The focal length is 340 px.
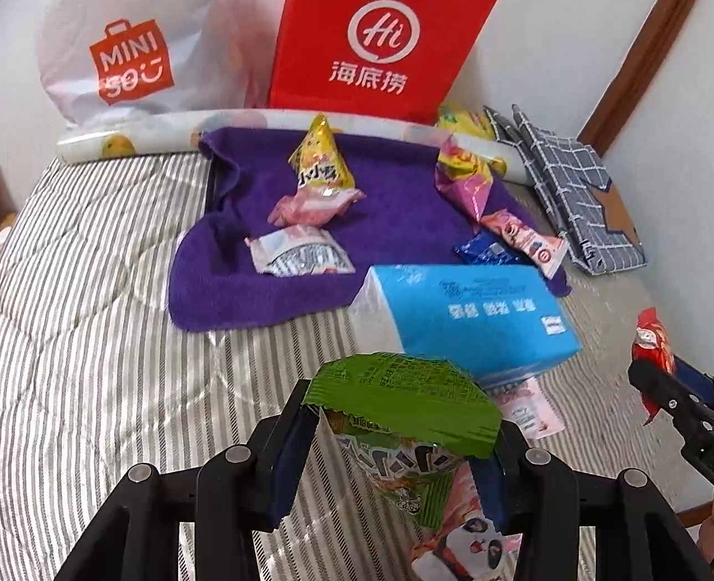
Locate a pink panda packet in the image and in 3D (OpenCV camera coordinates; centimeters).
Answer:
(465, 547), at (5.0, 12.4, 12.5)

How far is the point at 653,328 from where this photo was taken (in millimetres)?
144

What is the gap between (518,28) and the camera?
41.7 centimetres

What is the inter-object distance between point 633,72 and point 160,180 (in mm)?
881

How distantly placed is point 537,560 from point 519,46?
2.244ft

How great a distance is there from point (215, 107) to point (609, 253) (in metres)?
0.560

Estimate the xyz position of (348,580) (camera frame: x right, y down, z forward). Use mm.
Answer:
(-10, 163, 142)

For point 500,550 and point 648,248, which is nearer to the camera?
point 500,550

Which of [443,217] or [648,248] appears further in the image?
[648,248]

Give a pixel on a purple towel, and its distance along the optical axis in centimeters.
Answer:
[393, 235], 32.1 centimeters

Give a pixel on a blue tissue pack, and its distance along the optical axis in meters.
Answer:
(465, 319), 0.203 meters

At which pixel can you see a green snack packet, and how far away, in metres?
(404, 414), 0.081 metres

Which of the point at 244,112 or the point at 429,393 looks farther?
the point at 244,112

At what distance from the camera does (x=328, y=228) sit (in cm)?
30.2

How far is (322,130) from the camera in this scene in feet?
0.969

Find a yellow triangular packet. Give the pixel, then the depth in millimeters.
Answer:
[321,163], 298 millimeters

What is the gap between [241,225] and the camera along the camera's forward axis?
27.4cm

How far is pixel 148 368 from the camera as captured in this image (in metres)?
0.191

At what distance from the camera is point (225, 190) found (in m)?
0.276

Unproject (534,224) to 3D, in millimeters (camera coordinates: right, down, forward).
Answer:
(200, -76, 348)

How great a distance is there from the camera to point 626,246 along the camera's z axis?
1.453ft

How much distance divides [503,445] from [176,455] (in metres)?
0.179
